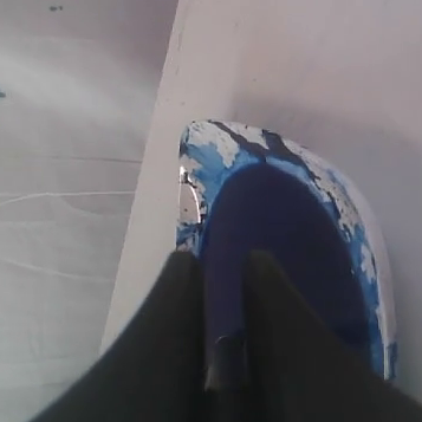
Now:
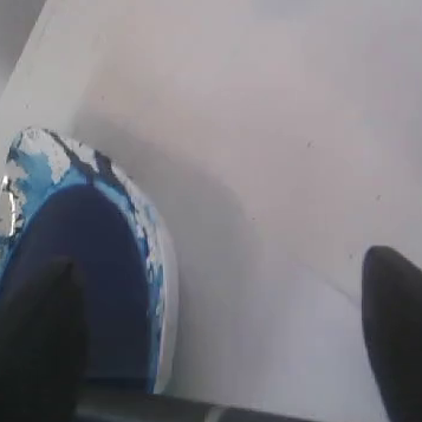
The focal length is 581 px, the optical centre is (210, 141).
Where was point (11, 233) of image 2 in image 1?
[198, 220]
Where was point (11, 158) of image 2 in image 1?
[183, 153]
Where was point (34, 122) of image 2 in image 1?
[195, 116]
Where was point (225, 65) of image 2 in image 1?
[377, 14]
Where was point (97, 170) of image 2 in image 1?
[267, 148]
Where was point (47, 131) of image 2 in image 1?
[211, 121]
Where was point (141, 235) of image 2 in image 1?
[327, 200]
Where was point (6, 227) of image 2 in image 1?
[193, 216]
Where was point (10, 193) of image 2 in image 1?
[188, 184]
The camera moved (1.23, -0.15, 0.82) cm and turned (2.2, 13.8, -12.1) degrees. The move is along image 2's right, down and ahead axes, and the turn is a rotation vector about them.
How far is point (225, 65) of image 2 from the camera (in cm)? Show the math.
In image 1: (377, 14)
Lens distortion: small
Without the rotation = (377, 14) rotated by (-2.2, -13.8, 12.1) degrees = (252, 64)
Parallax in x = 252 - 225 = 27 px
Pixels from centre = 252 - 210 = 42 px
Depth = (focal length × move right - pixels from centre × move ahead) / parallax = (581 × 1.23 - 42 × 0.82) / 27 = (714.63 - 34.44) / 27 = 680.19 / 27 = 25.2 cm
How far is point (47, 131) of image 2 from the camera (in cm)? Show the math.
In image 1: (211, 121)
Lens distortion: small
Without the rotation = (211, 121) rotated by (-2.2, -13.8, 12.1) degrees = (71, 129)
Parallax in x = 71 - 47 = 24 px
Pixels from centre = 71 - 210 = -139 px
Depth = (focal length × move right - pixels from centre × move ahead) / parallax = (581 × 1.23 - (-139) × 0.82) / 24 = (714.63 - (-113.98)) / 24 = 828.61 / 24 = 34.5 cm
